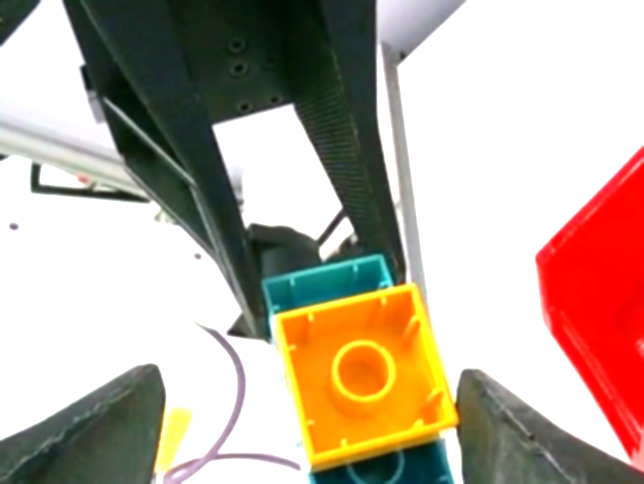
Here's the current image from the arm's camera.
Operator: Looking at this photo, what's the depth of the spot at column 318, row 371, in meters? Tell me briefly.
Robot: Looks like 0.148 m.
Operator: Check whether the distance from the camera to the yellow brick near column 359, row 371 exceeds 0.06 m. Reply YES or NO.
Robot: YES
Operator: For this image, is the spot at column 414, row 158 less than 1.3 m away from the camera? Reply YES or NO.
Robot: YES
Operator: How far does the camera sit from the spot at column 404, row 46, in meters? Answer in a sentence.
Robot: Its depth is about 0.733 m.
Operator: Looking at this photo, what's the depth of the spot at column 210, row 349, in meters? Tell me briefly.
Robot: Roughly 0.883 m from the viewpoint.
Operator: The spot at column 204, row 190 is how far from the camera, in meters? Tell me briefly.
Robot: About 0.164 m.
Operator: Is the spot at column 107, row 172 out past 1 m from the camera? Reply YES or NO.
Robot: NO
